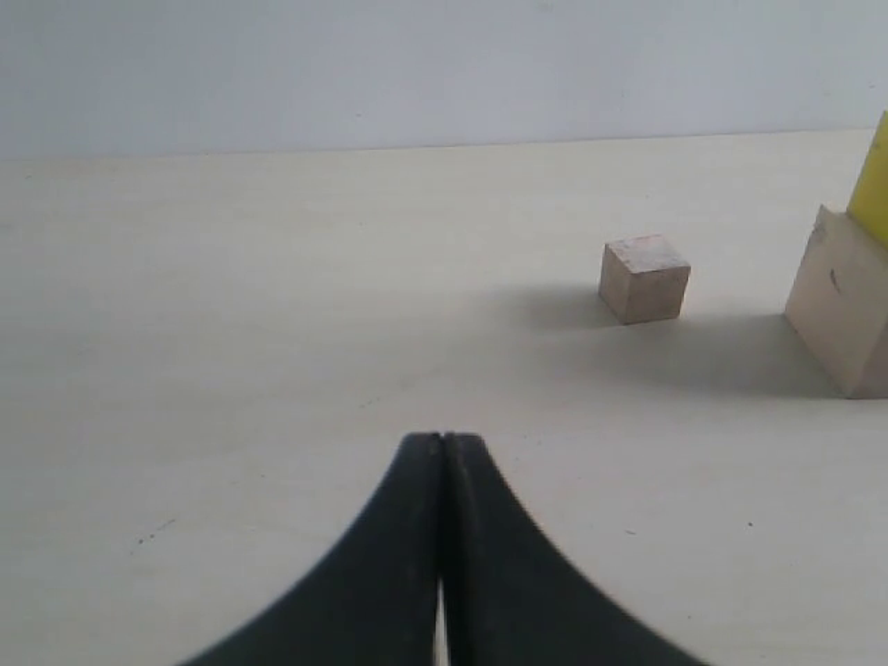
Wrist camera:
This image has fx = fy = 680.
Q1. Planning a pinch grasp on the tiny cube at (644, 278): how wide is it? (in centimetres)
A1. 5.4 cm

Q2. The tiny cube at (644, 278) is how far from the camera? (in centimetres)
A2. 41.7 cm

